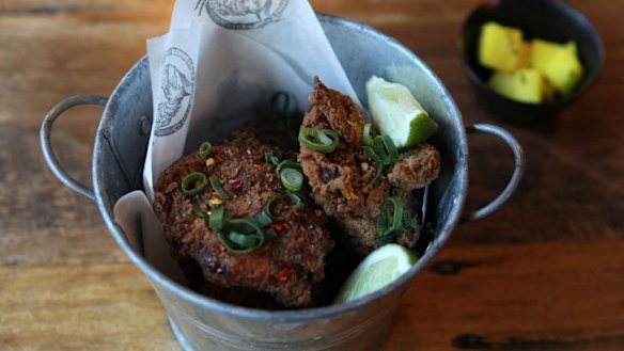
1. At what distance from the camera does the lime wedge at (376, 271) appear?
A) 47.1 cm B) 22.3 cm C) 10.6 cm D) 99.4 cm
A
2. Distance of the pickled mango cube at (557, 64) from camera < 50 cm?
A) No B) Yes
A
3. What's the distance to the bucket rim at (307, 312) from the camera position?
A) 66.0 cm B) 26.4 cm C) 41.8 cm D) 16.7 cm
C
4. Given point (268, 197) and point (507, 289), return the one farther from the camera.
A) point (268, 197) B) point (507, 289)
B
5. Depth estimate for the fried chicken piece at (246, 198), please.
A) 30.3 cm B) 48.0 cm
B
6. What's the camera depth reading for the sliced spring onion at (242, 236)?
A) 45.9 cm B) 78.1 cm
A
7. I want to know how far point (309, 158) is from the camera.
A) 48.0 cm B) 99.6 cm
A
